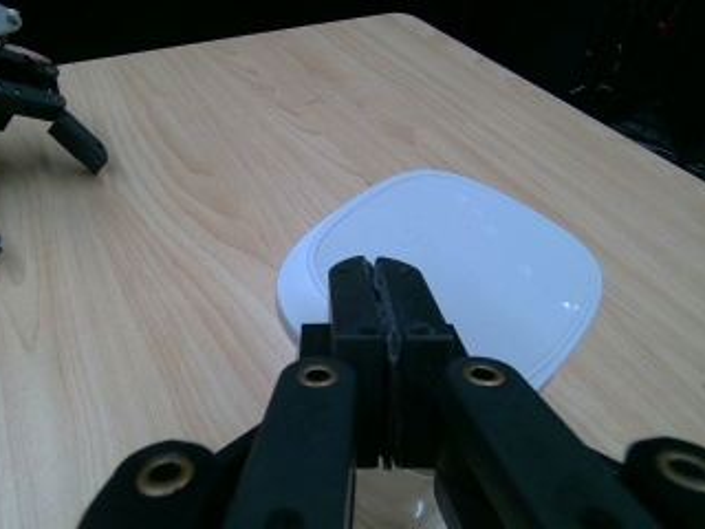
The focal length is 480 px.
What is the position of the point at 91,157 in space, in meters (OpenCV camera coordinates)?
(-0.176, -0.072, 0.313)

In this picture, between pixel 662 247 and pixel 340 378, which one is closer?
pixel 340 378

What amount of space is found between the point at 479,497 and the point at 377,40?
0.54 meters

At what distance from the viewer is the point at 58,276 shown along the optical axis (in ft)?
0.86

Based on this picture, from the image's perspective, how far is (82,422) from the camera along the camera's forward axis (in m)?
0.21

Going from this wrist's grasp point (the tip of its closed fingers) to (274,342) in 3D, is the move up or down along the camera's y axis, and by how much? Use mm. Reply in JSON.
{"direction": "down", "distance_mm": 32}

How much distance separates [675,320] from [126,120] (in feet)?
1.34

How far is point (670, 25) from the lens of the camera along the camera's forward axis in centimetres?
169.7

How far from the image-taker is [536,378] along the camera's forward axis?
0.11 meters

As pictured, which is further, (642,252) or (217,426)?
(642,252)

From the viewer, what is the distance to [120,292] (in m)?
0.26

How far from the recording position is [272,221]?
1.016 ft

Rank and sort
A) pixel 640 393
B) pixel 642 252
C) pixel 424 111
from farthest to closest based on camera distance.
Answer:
1. pixel 424 111
2. pixel 642 252
3. pixel 640 393

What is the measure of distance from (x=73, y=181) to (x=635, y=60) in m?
1.92

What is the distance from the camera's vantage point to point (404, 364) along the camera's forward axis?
7.8cm

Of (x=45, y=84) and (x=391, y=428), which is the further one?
(x=45, y=84)

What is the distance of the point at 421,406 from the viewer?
0.08 m

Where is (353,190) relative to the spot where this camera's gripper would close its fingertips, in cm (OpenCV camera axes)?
(-0.3, -6.1, 22.7)

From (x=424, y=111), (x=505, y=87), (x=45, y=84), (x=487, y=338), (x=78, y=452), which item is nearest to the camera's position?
(x=487, y=338)

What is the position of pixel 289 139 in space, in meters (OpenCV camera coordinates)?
(-0.050, -0.099, 0.377)

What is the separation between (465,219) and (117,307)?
189 mm

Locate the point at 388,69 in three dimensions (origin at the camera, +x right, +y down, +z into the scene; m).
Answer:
(0.036, -0.196, 0.483)

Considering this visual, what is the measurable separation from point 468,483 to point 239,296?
211 millimetres

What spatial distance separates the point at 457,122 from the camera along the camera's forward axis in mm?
421

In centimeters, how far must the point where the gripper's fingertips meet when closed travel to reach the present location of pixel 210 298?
17.0

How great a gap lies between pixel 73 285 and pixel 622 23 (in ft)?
5.94

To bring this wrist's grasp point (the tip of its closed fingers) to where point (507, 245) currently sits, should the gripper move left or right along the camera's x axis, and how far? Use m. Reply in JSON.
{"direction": "right", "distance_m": 0.047}
